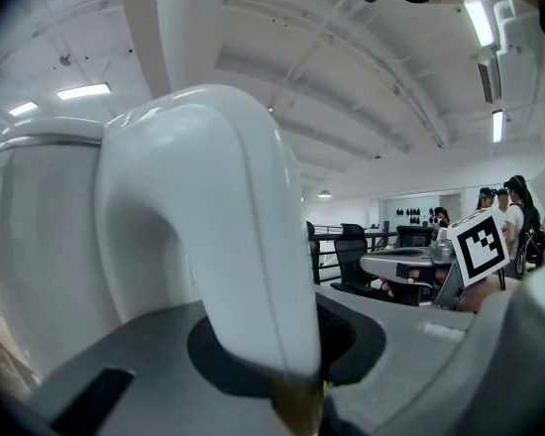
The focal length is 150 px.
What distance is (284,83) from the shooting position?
2078mm

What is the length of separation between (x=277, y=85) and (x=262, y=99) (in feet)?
2.31

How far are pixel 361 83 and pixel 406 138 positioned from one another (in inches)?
99.74

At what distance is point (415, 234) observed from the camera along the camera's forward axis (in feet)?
1.66

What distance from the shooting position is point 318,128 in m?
3.58

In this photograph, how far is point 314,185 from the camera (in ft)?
18.41

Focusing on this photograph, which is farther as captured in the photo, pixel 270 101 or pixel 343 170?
pixel 343 170

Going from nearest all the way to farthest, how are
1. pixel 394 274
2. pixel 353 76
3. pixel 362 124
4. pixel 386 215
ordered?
pixel 394 274 < pixel 353 76 < pixel 362 124 < pixel 386 215

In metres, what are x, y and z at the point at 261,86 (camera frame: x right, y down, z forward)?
(-0.268, -2.545, 2.315)

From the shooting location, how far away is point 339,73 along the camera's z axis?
5.767ft

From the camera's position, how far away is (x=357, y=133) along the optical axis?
135.02 inches

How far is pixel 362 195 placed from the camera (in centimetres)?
467.2

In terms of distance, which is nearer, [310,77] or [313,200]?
[310,77]

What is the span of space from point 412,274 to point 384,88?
11.396 feet

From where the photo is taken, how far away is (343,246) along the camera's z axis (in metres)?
1.42

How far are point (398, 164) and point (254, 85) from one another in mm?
4753

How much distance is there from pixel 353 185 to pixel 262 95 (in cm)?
417.2

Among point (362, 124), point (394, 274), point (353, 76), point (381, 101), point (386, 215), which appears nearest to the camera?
point (394, 274)

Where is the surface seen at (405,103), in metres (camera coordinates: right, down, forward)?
(2.527, -2.172, 1.756)

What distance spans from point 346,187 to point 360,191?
53.8 centimetres

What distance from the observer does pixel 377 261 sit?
0.19 metres

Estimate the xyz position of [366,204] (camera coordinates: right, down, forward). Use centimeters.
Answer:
(335.8, -44.8, 478.5)

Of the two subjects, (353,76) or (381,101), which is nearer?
(353,76)
